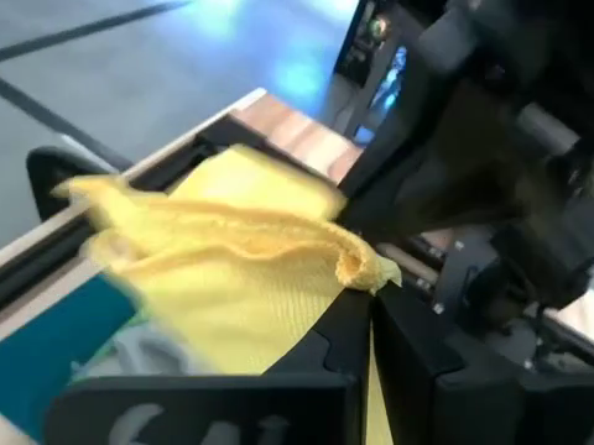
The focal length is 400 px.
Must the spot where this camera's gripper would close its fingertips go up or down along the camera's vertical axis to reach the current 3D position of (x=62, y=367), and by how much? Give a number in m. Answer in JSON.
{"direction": "down", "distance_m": 0.073}

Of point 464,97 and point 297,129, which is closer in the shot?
point 464,97

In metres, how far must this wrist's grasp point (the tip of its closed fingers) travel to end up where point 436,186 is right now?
0.046

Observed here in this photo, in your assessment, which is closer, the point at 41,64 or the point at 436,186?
the point at 436,186

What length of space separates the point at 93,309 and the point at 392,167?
0.780 feet

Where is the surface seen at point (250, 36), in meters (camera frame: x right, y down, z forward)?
(-0.289, -1.187, 2.590)

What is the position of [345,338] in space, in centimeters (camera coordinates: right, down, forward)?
(0.9, 2.0, 7.0)

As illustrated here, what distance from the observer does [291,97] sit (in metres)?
2.241

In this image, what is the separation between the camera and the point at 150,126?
1781mm

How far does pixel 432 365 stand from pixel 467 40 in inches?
4.31

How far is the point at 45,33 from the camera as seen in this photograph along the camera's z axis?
199.4 cm

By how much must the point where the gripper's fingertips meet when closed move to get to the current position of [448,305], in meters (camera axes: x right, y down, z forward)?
(0.143, 0.069, 0.306)

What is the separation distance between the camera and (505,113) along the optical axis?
10.6cm

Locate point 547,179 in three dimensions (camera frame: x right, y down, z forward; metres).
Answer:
(0.073, -0.012, 0.110)

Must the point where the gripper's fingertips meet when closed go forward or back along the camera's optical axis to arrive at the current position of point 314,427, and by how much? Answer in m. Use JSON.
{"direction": "back", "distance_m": 0.072}

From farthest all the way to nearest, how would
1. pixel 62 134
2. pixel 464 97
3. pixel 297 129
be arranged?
pixel 62 134 → pixel 297 129 → pixel 464 97

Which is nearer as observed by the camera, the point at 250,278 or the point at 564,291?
the point at 250,278

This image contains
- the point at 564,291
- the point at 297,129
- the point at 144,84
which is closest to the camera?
the point at 564,291

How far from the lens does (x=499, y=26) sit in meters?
0.119

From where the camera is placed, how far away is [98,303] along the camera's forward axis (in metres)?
0.287

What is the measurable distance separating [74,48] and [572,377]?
2.387 meters

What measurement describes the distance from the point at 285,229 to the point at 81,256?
0.300m

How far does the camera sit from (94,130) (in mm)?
1669

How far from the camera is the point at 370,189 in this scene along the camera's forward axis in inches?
5.67

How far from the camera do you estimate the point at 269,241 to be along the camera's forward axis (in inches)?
5.25

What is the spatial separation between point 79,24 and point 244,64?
0.837 m
